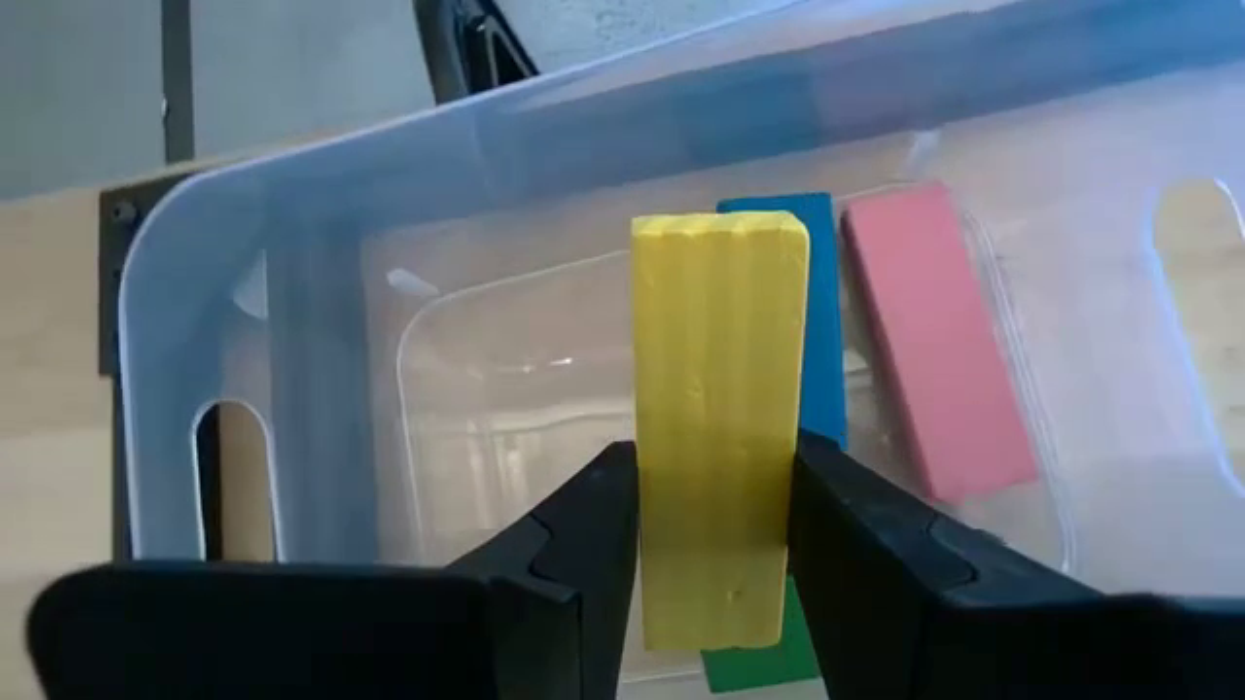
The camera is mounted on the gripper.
### To place the long yellow bar at the small pink wooden block at pixel (969, 446), would a person move it down or up in the picture?
down

### Thinking about the long yellow bar, would the small pink wooden block at pixel (969, 446) need to go farther away from the camera or closer to the camera to end up in the same spot?
closer

### Is the small pink wooden block at pixel (969, 446) narrower than a width of 10 mm?
no

